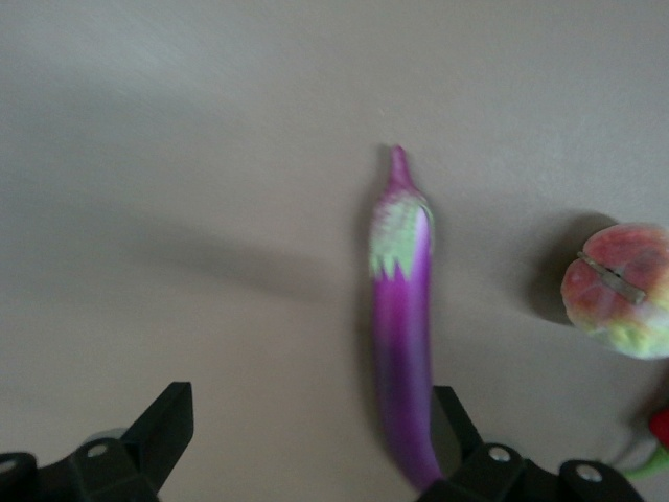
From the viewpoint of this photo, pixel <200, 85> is 10 inches away.
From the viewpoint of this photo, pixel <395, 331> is 10 inches away.
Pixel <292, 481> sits 12 inches from the camera.
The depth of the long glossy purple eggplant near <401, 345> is 10 inches.
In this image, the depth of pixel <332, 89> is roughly 10 inches.
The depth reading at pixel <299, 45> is 9 inches.
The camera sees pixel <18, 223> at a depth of 10 inches.
